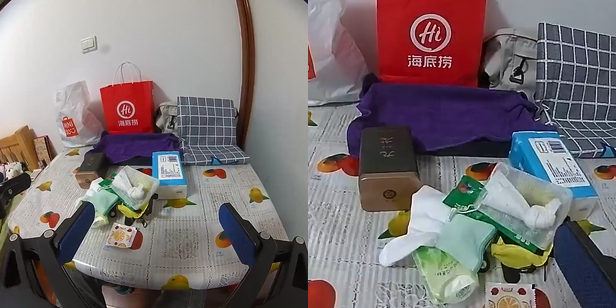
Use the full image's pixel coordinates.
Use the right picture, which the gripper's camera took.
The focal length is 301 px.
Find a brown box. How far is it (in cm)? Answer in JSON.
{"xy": [386, 170], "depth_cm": 38.8}
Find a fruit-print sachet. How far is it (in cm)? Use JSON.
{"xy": [507, 307], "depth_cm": 29.0}
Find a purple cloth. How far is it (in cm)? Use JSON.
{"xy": [444, 111], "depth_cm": 63.5}
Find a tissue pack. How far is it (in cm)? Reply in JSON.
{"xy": [552, 165], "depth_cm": 42.1}
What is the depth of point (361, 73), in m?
0.645
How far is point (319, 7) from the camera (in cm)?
49.9
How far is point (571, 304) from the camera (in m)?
0.293
